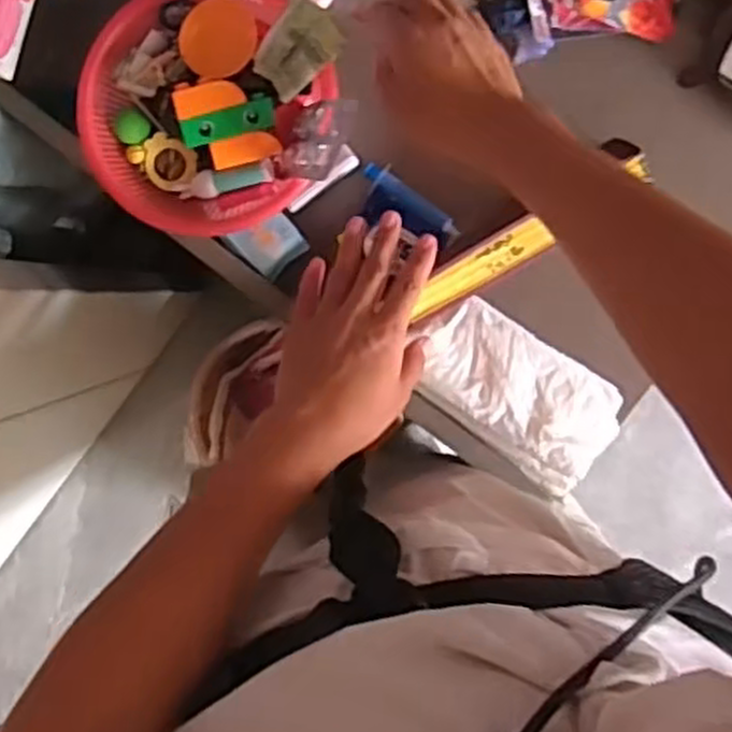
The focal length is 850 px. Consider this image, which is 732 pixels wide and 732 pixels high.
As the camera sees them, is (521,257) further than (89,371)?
No

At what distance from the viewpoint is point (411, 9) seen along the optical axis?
509 millimetres

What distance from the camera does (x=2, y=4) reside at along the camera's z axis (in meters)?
0.493

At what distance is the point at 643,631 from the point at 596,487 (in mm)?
870

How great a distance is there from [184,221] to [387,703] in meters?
0.372

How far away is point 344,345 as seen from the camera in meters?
0.521

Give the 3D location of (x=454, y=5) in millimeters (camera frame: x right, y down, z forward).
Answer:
(53, -218, 505)

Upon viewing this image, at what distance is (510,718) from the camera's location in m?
0.335

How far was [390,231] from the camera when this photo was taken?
1.852 ft

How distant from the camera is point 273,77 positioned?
55.3cm

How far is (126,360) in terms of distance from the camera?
1017mm

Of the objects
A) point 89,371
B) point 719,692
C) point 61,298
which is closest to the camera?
point 719,692

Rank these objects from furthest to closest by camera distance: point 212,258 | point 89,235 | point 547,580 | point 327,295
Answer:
point 89,235, point 212,258, point 327,295, point 547,580

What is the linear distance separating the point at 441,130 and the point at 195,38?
20.0 cm

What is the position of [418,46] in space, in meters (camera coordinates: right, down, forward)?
(0.030, -0.184, 0.482)

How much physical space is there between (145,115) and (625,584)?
41.2 cm

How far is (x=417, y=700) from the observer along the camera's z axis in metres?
0.336

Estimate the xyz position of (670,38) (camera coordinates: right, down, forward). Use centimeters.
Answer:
(21.3, -23.3, 61.6)

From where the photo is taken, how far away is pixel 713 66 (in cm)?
60.6

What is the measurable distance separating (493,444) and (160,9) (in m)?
0.382

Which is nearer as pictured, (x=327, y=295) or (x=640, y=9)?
(x=327, y=295)

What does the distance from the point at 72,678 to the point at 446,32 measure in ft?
1.267
